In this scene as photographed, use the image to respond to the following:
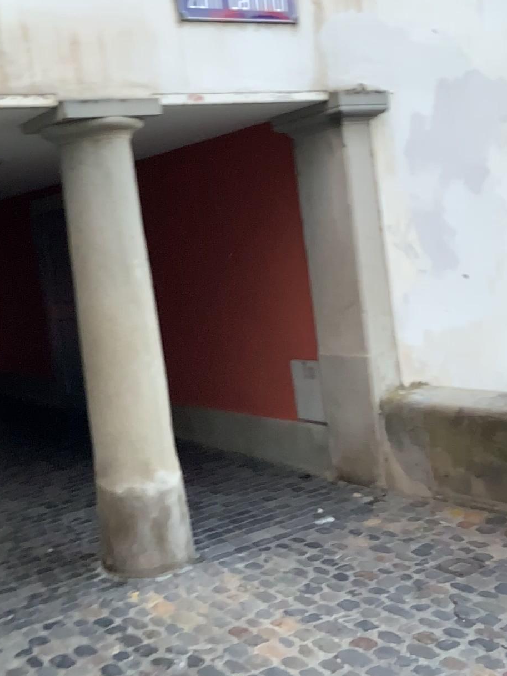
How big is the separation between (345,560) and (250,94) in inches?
92.9

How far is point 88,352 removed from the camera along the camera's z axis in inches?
163

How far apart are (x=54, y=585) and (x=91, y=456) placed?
2.00 ft

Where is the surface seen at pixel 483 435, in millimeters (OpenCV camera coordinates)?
(1151, 488, 4571)

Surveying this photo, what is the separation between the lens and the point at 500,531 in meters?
4.31

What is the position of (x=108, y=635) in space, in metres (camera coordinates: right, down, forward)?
(-0.58, 1.19, 3.61)

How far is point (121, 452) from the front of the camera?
4219mm

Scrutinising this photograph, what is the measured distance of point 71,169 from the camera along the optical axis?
4.11 m

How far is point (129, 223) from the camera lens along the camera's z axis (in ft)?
13.6

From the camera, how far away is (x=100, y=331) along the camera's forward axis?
4.11 meters

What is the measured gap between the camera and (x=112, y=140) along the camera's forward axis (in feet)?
13.4

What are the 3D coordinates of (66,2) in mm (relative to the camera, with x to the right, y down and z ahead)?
(-838, -1507, 3922)

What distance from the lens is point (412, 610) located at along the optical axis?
11.8 ft

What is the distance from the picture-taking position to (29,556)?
4.57 m

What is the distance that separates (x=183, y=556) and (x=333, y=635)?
3.53 feet
